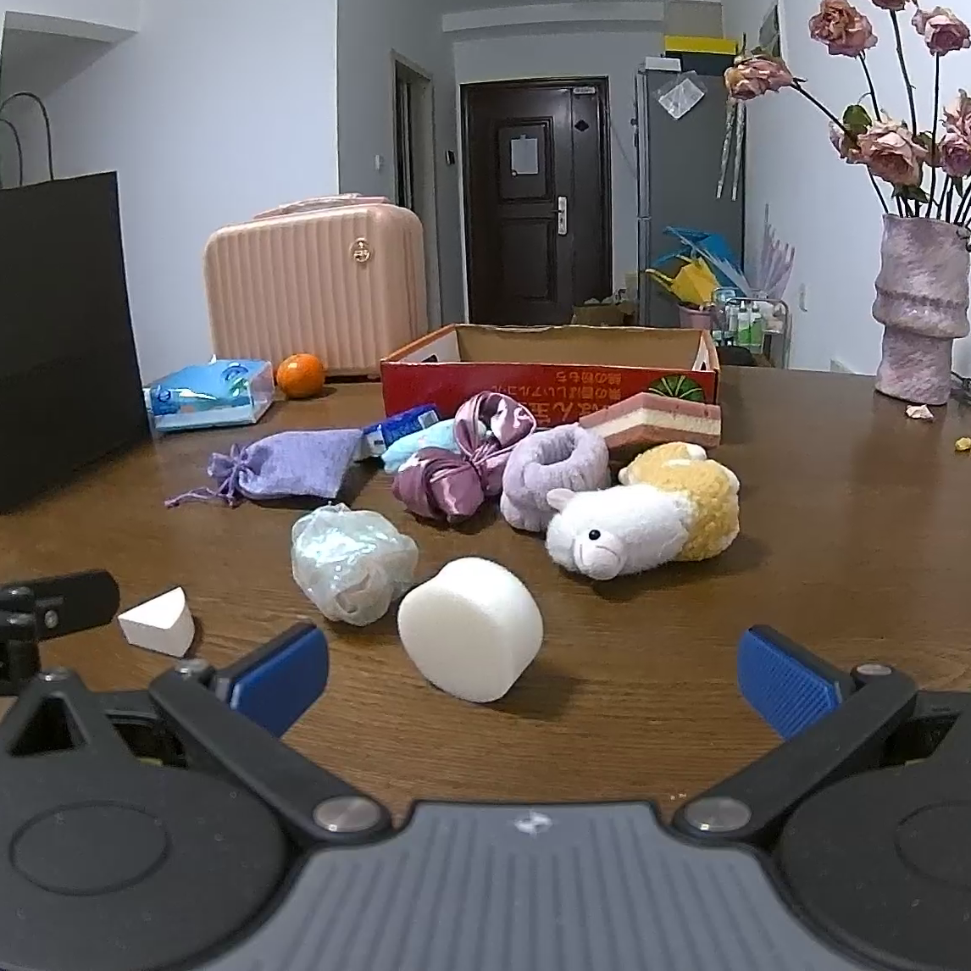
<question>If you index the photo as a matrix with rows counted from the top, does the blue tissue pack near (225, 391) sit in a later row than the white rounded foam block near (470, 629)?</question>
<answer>no</answer>
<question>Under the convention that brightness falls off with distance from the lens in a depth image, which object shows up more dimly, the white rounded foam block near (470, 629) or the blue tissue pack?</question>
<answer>the blue tissue pack</answer>
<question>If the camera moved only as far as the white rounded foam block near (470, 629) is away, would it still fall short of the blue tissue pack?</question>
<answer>yes</answer>
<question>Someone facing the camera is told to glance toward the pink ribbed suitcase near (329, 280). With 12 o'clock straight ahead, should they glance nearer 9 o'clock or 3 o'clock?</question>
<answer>3 o'clock</answer>
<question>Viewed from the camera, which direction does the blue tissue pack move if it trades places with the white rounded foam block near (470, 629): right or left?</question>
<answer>right</answer>
